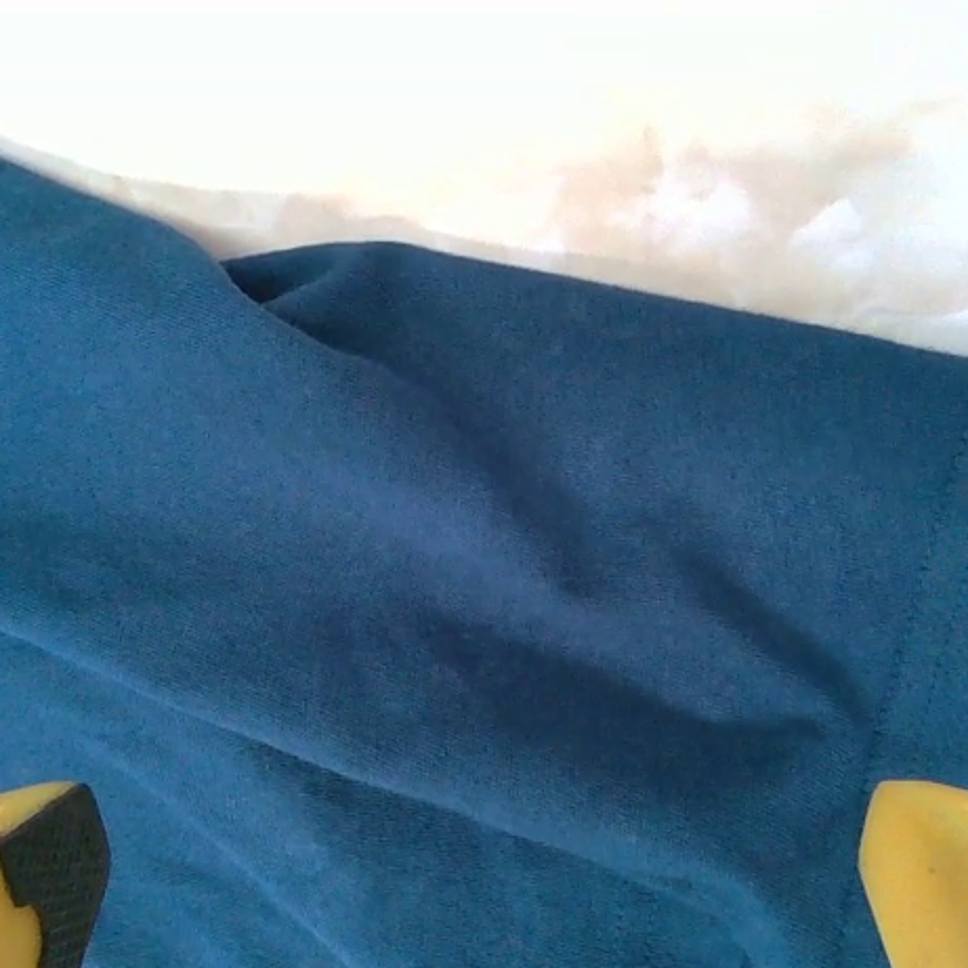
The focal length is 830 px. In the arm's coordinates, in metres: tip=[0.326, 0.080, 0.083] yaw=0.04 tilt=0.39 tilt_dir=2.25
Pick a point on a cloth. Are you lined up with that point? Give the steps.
Cloth: pixel (481, 624)
Spot straight below the gripper: (563, 650)
Error right in the image ≈ -0.016 m
Error up in the image ≈ 0.005 m
Image right, in the arm's axes = (cos(yaw), sin(yaw)) = (cos(0.04), sin(0.04)) = (0.999, 0.040)
Image up, in the arm's axes = (-sin(yaw), cos(yaw)) = (-0.040, 0.999)
Move = error right × image right + error up × image up = -0.016 × (0.999, 0.040) + 0.005 × (-0.040, 0.999) = (-0.016, 0.004) m
Goal = tip + move = (0.326, 0.080) + (-0.016, 0.004) = (0.310, 0.084) m
Length of the move = √((-0.016)² + 0.004²) = 0.016 m
Lined up (within 0.02 m)? 0.016 < 0.02, so yes
